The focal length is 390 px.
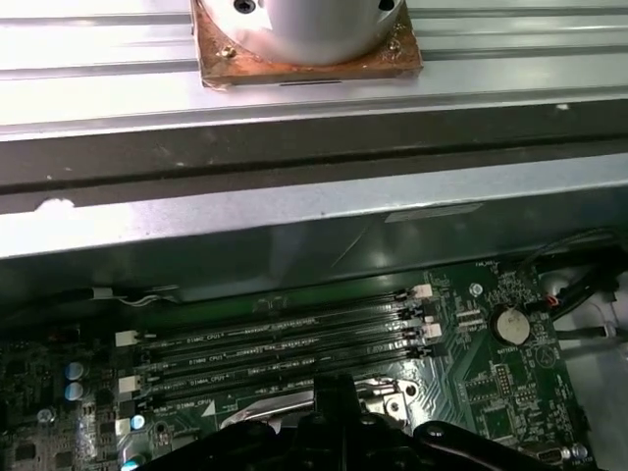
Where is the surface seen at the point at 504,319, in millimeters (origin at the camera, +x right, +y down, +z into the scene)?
(108, 45, 218)

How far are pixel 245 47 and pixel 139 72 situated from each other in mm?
72

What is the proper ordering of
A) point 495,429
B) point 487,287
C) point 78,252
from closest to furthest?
point 78,252
point 495,429
point 487,287

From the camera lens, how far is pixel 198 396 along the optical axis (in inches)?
7.45

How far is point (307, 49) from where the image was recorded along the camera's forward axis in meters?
0.255

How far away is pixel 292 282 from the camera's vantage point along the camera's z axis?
196mm

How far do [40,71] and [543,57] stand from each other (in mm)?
367

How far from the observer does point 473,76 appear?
0.295 meters

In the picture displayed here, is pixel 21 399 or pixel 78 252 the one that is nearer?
pixel 78 252

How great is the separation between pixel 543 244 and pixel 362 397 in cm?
13.1

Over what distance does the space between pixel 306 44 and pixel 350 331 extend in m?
0.183

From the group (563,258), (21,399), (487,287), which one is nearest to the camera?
(21,399)

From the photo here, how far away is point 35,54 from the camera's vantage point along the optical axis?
0.811 ft

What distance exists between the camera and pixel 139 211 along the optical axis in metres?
0.061

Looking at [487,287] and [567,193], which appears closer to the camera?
[567,193]

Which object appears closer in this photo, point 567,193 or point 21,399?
point 567,193

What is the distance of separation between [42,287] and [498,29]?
35.6cm

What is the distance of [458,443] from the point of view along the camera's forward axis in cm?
9.9

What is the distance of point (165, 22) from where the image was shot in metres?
0.269

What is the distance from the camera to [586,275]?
25.1 centimetres

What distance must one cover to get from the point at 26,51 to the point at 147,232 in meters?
0.271

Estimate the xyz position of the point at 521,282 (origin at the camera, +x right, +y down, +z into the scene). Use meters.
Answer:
(0.125, 0.025, 0.231)

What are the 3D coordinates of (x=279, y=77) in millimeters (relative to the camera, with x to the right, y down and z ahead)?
(-22, -111, 265)
